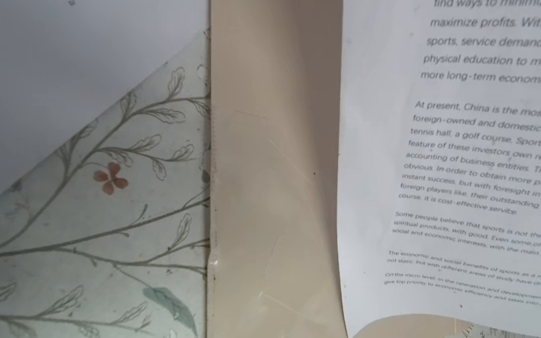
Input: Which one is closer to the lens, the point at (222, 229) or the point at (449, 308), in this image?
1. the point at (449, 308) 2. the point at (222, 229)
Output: 2
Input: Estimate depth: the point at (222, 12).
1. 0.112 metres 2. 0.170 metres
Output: 2
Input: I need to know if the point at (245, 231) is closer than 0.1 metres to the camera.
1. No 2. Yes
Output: 1
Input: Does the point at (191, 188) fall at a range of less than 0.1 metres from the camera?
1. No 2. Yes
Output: 1
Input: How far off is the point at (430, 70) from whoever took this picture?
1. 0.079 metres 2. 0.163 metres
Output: 2
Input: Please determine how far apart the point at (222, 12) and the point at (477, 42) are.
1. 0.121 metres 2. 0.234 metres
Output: 1
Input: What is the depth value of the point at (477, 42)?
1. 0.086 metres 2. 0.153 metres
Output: 2
